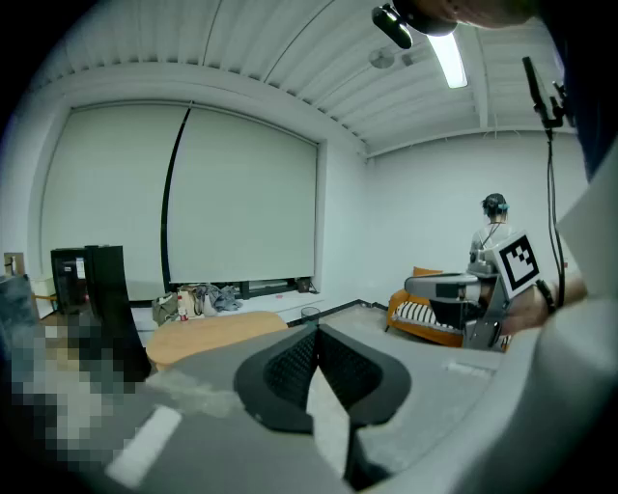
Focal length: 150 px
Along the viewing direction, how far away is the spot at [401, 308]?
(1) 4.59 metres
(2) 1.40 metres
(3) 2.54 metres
(2) 1.40 metres
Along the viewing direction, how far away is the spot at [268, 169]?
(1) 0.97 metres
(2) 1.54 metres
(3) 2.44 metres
(2) 1.54 metres
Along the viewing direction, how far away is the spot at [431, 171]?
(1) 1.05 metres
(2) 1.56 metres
(2) 1.56 metres
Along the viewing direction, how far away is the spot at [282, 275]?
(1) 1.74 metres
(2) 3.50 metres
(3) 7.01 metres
(1) 1.74 metres
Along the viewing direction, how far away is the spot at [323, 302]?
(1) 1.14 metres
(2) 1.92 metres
(2) 1.92 metres
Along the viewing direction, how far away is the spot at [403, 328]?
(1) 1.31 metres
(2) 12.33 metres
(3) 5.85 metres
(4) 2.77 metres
(1) 1.31 metres
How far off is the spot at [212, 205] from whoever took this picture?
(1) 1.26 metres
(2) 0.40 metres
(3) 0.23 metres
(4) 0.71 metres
(1) 1.26 metres
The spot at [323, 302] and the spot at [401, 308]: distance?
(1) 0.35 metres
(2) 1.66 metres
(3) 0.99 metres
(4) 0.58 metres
(3) 0.99 metres
